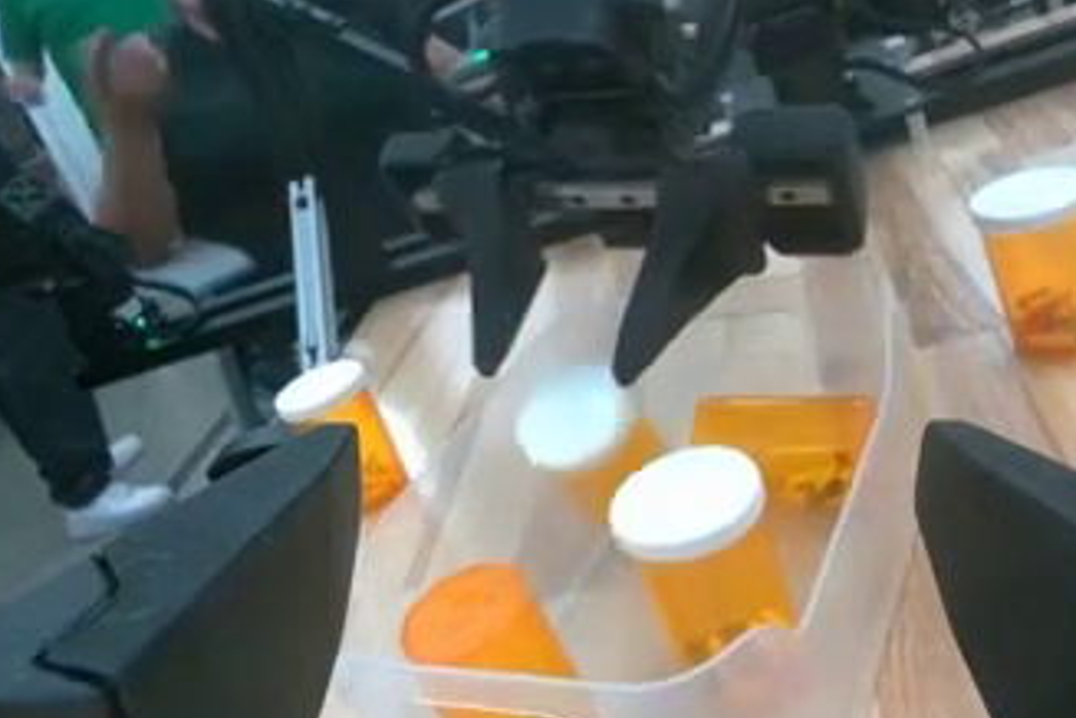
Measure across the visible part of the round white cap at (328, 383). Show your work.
Real span ≈ 4.5 cm
Edge pixels: (282, 415), (361, 362)
Span in pixels = √((361 - 282)² + (415 - 362)²) = 95 px
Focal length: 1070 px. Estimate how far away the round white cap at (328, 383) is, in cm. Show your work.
Depth = focal length × real span / span in pixels = 1070 × 4.5 / 95 = 50.7 cm
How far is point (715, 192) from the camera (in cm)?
35.6
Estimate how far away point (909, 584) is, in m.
0.342
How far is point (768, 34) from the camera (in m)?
0.703
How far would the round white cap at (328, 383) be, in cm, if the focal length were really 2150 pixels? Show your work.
Depth = focal length × real span / span in pixels = 2150 × 4.5 / 95 = 101.8 cm
